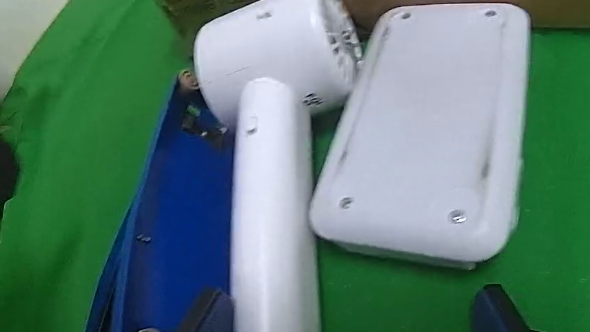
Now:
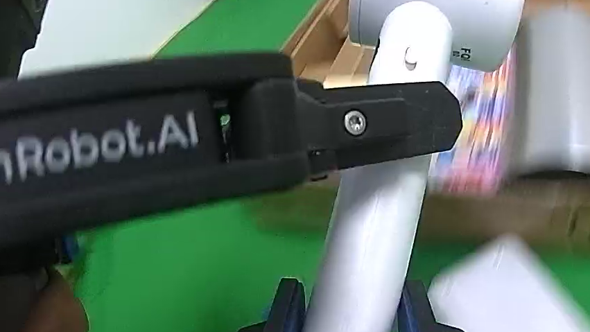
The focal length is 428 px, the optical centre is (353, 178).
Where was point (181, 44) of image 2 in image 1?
out of view
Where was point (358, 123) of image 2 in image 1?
moved
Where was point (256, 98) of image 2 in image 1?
moved
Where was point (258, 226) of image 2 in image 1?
hidden
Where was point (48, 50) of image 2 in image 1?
out of view
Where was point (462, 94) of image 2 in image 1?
out of view
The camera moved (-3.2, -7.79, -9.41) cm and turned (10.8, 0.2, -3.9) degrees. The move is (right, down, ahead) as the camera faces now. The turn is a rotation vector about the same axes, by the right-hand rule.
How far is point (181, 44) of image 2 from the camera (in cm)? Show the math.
In image 1: out of view, so can't triangulate
Estimated depth ~ 81.2 cm
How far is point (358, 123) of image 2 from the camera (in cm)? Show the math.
In image 1: it moved, so can't triangulate
Estimated depth ~ 8.6 cm
